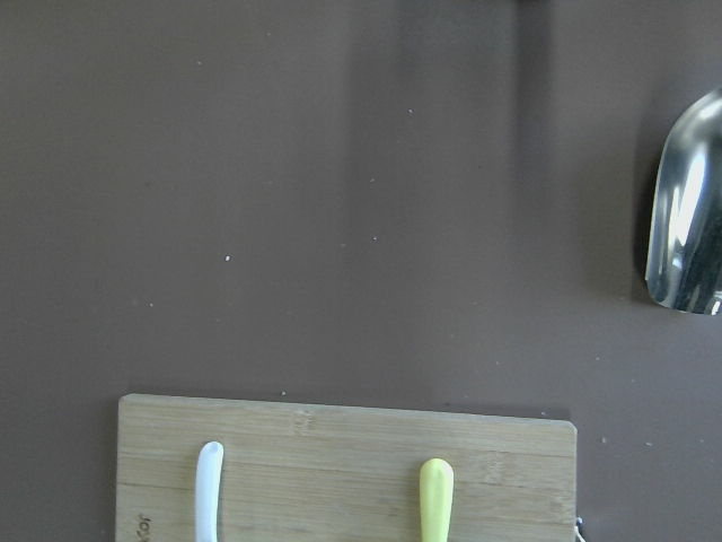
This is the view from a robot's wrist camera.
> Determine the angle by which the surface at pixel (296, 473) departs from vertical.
89°
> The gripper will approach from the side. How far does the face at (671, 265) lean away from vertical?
72°
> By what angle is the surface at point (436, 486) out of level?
5°
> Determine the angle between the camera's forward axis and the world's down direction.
8°
